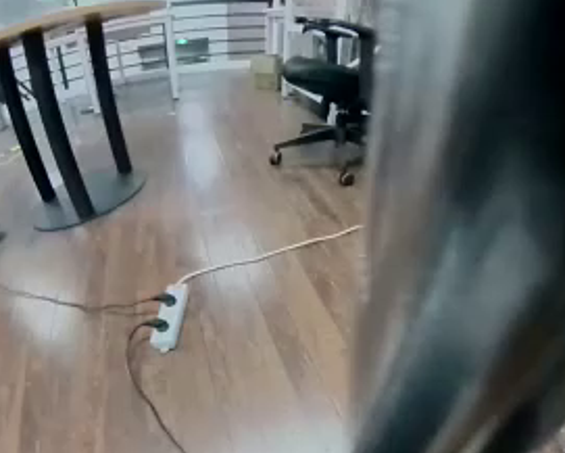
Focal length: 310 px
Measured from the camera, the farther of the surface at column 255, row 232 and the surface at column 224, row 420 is the surface at column 255, row 232.
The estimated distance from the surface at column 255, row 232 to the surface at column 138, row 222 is 0.48 metres.
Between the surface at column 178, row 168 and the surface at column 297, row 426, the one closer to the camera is the surface at column 297, row 426.
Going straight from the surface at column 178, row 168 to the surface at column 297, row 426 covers 1.43 metres.
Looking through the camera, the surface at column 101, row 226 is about 1.28 metres away.
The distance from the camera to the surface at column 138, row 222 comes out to 1.28 metres.
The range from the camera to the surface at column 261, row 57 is 3.32 metres.
